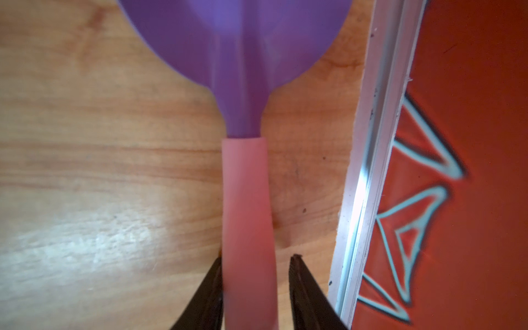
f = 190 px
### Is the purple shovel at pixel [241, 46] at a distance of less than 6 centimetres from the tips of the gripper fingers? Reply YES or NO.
NO

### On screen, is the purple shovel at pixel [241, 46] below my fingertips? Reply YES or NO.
NO

